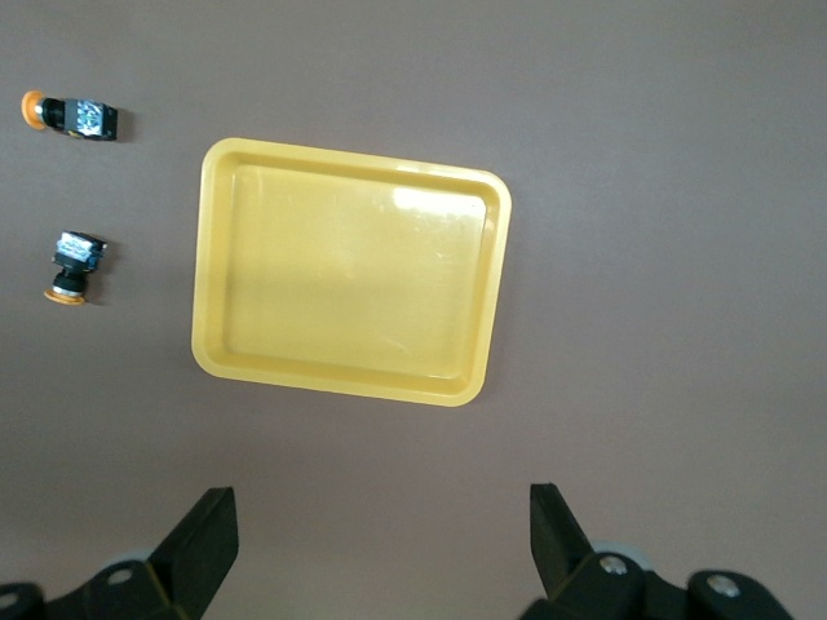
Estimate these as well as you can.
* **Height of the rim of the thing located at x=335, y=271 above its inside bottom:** 1.1 inches
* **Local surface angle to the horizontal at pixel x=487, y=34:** 0°
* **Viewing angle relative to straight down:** 9°
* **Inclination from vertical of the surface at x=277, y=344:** 90°
